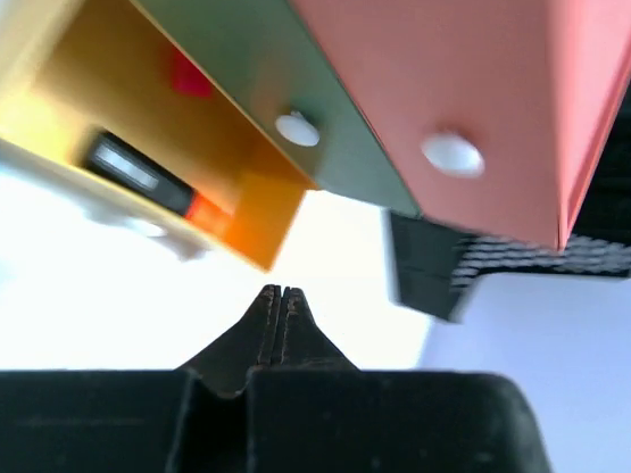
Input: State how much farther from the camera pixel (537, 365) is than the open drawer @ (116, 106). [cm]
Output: 50.8
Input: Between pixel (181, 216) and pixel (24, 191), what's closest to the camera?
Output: pixel (24, 191)
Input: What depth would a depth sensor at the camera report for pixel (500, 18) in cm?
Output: 10.2
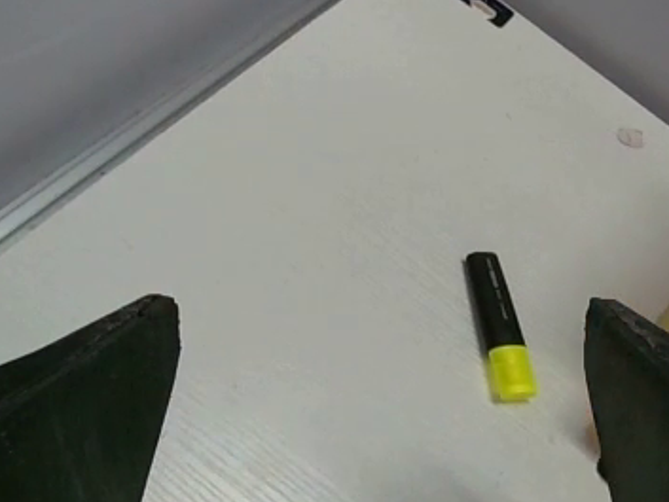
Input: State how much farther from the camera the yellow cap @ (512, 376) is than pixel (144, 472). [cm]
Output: 32.4
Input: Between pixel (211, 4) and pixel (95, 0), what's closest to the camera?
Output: pixel (95, 0)
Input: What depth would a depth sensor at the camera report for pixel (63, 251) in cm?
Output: 44.0
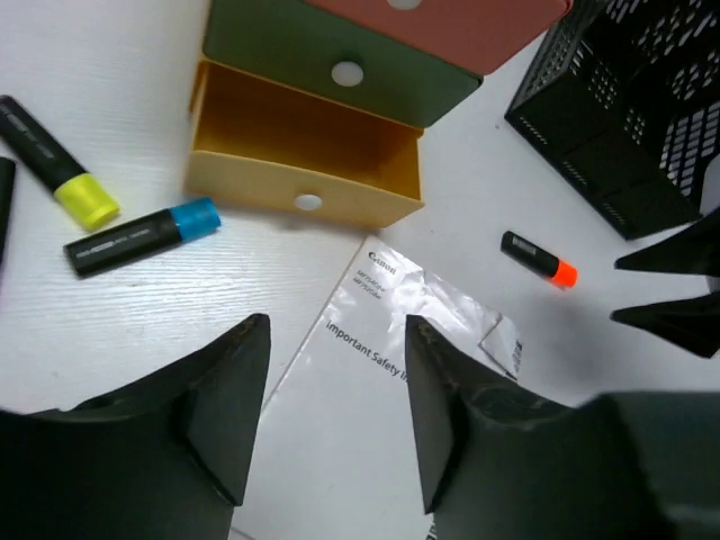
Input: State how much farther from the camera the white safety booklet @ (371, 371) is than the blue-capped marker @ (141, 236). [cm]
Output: 6.4
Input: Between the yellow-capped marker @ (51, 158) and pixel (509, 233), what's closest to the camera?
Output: yellow-capped marker @ (51, 158)
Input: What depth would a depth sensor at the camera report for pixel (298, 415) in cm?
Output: 34.1
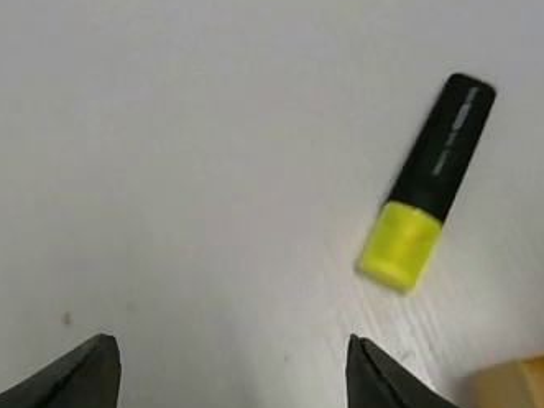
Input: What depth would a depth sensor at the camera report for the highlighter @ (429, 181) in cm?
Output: 28.6
